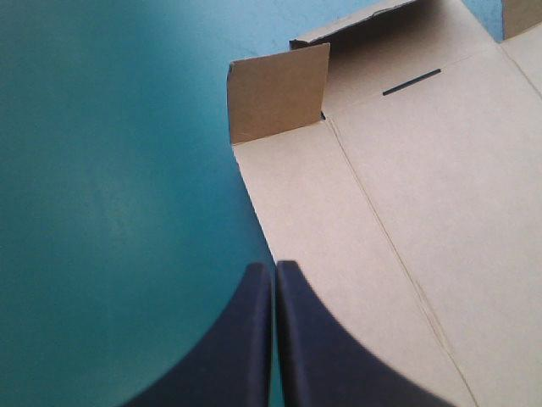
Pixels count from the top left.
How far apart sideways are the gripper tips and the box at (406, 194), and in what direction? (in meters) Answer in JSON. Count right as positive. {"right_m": 0.122}
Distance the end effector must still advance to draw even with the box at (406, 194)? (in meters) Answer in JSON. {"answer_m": 0.238}
